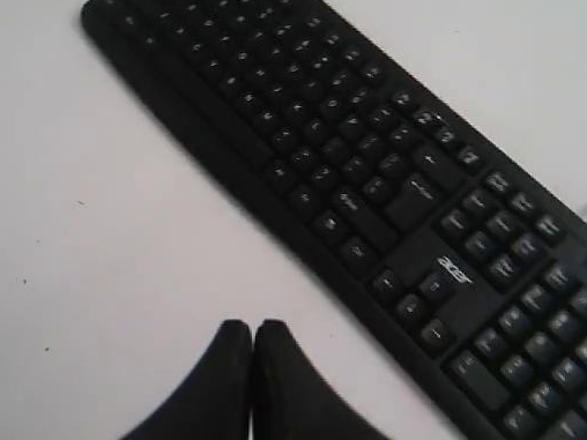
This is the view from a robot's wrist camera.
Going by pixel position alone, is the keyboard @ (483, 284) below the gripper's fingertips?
no
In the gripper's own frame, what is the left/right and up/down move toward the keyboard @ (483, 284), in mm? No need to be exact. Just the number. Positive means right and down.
145, 77
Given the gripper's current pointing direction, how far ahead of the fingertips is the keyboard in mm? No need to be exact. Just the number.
211
